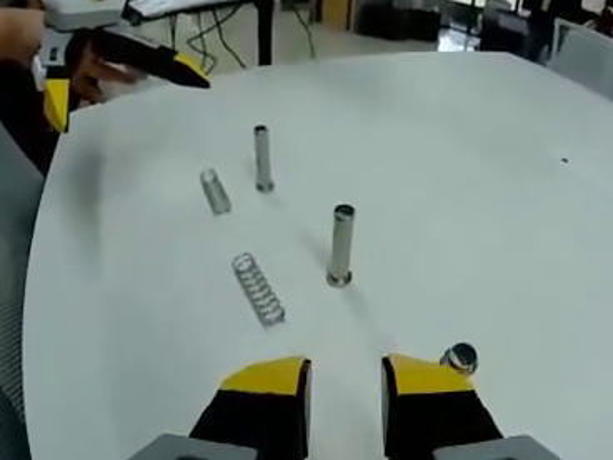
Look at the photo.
Input: How much further from the camera does the surface at (608,70) appear to be than the surface at (573,222)? Answer in centimeters.
Output: approximately 42.0 centimetres
Input: How far does the surface at (408,2) lie from the point of view of this shot? Answer in centimeters.
Output: approximately 417.1 centimetres
Input: Is it the surface at (395,170) or the surface at (94,15) that's farther from the camera?
Output: the surface at (395,170)
